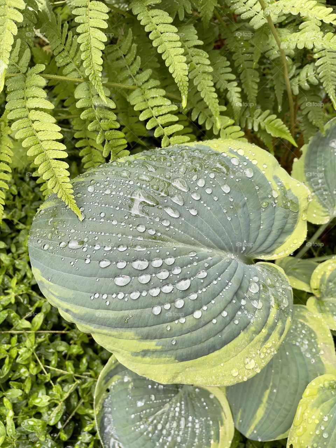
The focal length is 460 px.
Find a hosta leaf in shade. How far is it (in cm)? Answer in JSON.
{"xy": [177, 259], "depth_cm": 35.8}
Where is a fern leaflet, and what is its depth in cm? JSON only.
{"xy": [39, 131], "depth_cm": 38.1}
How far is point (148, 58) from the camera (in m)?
0.478
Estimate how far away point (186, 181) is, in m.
0.379
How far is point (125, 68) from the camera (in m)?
0.470
